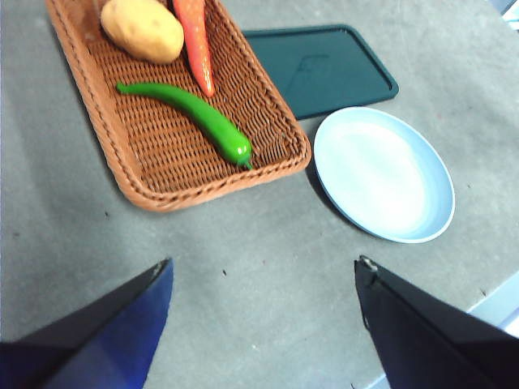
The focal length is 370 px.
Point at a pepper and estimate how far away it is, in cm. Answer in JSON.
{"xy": [190, 112], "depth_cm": 39.3}
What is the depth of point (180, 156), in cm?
38.6
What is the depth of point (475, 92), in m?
0.666
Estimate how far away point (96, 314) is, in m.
0.089
